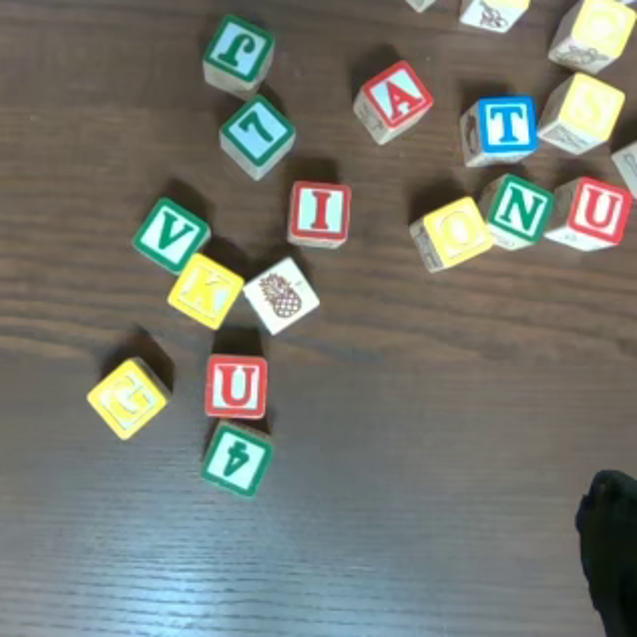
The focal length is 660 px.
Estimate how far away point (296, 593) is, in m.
0.357
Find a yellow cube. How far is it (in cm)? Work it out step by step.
Location: (449, 234)
Edges: (438, 209), (463, 259)
Apparent span = √((463 - 438)² + (259 - 209)²) = 56 px
True span ≈ 3.0 cm
Depth = focal length · true span / apparent span = 660 · 3.0 / 56 = 35.4 cm
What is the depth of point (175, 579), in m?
0.356
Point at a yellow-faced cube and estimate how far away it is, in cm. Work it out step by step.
Location: (127, 396)
Edges: (105, 418), (153, 376)
Apparent span = √((153 - 105)² + (418 - 376)²) = 64 px
True span ≈ 3.3 cm
Depth = focal length · true span / apparent span = 660 · 3.3 / 64 = 34.0 cm
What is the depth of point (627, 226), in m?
0.379
